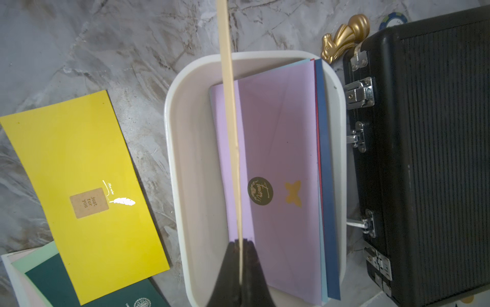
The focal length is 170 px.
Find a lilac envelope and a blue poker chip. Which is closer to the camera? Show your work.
Lilac envelope: at (276, 95), depth ~ 15.5 cm
Blue poker chip: at (395, 19), depth ~ 21.6 cm
Compare the depths: 15.5 < 21.6
Closer: lilac envelope
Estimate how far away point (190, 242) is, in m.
0.164
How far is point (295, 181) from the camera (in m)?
0.160
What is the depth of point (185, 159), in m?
0.164
